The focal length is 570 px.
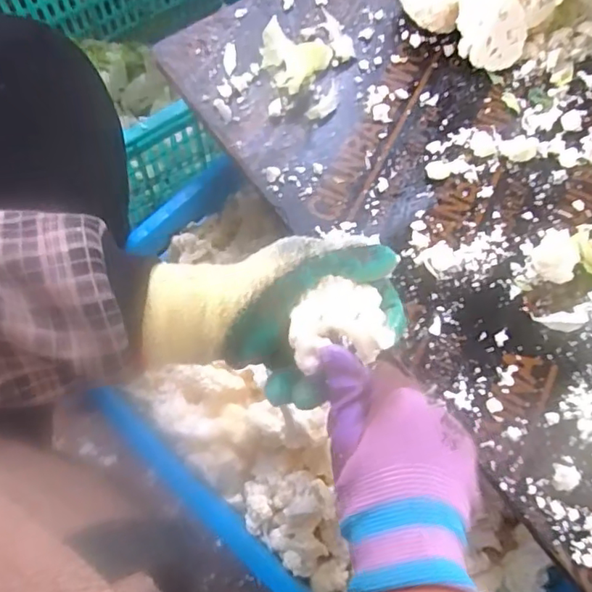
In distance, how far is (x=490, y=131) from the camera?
52.7cm

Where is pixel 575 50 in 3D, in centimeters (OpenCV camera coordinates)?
(26.7, -23.5, 56.5)

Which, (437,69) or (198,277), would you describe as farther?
(437,69)

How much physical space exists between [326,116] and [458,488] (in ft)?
1.175

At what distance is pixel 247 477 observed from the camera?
0.539m

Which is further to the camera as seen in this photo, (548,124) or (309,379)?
(548,124)

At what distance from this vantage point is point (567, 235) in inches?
18.83

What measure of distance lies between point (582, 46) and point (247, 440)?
0.493 m

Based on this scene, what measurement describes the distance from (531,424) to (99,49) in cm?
79.6

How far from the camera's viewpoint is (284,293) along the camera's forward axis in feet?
1.101

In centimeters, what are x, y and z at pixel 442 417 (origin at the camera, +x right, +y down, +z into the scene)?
(8.0, 6.7, 31.5)

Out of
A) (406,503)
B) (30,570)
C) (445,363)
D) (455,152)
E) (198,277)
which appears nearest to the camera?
(30,570)

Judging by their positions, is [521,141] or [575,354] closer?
[575,354]

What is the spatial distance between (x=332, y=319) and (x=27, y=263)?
0.180m

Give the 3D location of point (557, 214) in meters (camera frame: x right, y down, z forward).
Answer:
(0.224, -0.070, 0.503)

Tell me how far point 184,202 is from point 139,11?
1.721 feet

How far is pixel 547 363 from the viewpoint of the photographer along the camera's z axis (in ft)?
1.485

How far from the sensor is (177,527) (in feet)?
2.373

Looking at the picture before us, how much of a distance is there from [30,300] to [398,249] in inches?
11.57

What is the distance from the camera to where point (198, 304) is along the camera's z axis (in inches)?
13.03

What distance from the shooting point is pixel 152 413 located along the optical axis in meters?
0.539

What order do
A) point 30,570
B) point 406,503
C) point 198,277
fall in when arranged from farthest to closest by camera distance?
point 198,277, point 406,503, point 30,570

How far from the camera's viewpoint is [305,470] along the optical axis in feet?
1.638
